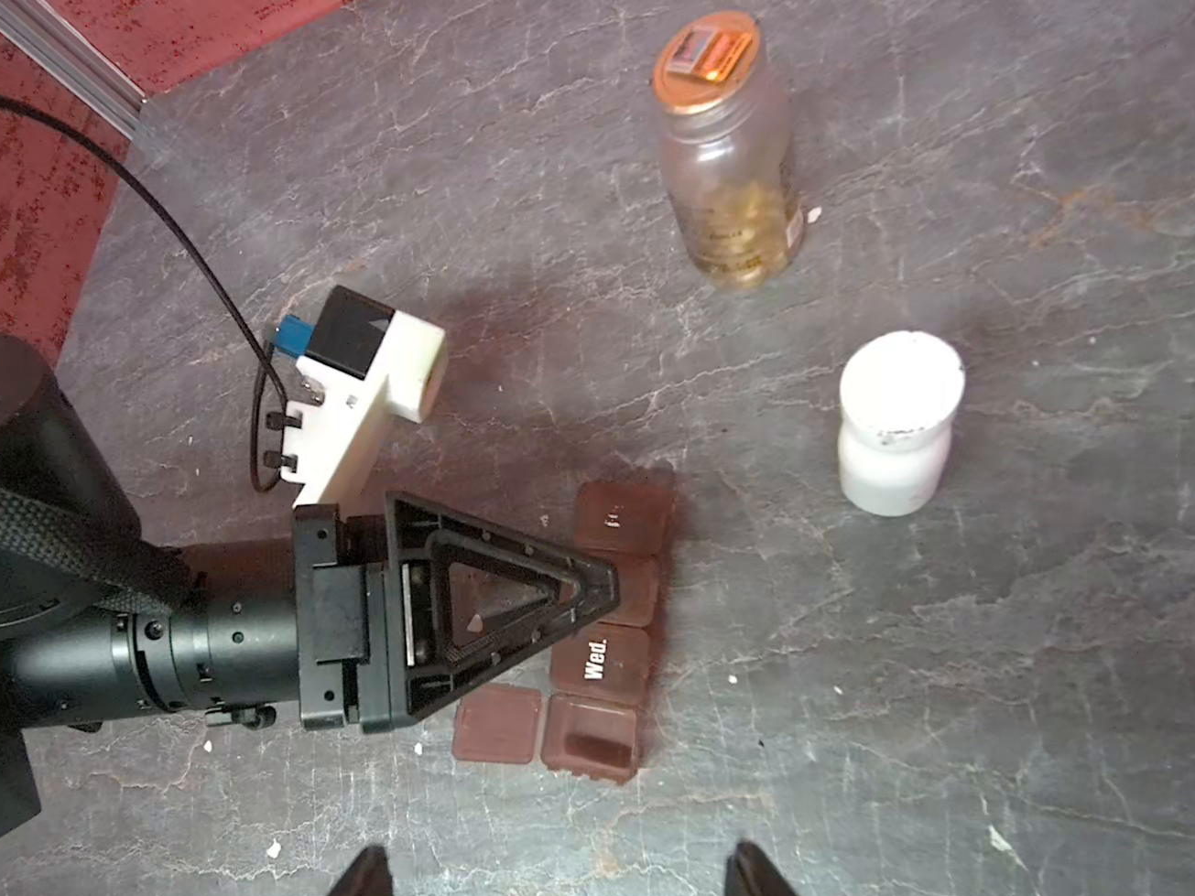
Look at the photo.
the white bottle camera range (centimeters): 18.1
the brown pill box located at [592, 729] width (centimeters): 3.7
the white bottle span across (centimeters): 3.2
